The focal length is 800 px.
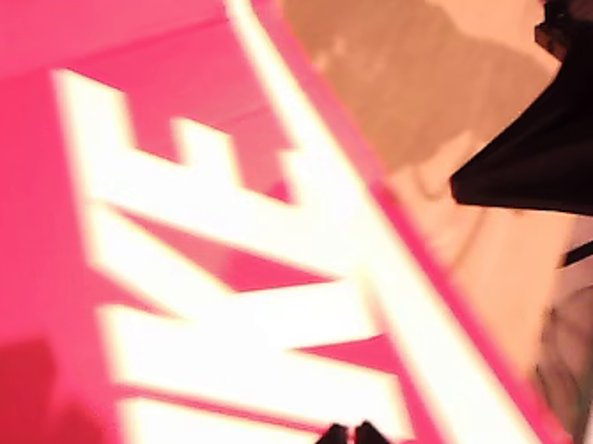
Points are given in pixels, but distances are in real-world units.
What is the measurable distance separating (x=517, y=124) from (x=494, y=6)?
349 millimetres

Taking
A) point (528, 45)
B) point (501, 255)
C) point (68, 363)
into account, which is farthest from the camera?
point (528, 45)

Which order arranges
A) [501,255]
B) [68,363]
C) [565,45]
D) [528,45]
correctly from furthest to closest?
[528,45] > [501,255] > [565,45] > [68,363]

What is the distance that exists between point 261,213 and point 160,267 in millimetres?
49

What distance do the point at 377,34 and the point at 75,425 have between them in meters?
0.379

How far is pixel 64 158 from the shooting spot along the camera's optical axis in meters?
0.268

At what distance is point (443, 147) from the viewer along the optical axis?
538mm

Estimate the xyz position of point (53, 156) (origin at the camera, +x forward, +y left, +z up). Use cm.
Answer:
(26.6, 7.8, 2.1)

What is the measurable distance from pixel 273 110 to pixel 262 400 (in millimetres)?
119

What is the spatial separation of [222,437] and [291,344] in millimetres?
45

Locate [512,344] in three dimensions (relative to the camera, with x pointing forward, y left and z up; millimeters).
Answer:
(503, -138, -78)

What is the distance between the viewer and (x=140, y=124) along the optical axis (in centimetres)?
28.9

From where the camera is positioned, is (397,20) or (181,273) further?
(397,20)

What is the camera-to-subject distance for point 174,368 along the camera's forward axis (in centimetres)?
26.0

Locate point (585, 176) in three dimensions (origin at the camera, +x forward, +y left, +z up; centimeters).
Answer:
(30.4, -11.0, 1.8)

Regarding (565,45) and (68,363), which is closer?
(68,363)

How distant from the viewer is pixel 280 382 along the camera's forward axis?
11.02 inches

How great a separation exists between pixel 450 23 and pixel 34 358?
44.0 centimetres

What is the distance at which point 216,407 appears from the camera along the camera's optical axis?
0.862 feet

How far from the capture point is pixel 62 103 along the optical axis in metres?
0.275

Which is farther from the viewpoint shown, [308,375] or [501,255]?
[501,255]

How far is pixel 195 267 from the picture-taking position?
0.915 feet

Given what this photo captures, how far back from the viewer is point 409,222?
1.139ft
